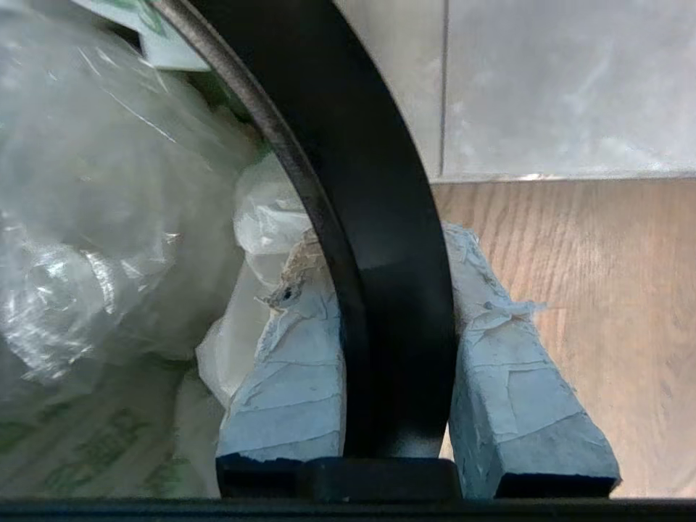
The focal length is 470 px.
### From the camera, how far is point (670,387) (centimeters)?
51.5 cm

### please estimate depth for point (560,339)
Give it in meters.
0.485 m

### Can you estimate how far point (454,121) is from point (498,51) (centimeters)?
6.7 cm

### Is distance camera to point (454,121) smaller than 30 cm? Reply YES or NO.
NO

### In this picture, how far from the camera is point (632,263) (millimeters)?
462 mm

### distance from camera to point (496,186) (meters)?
0.433 m

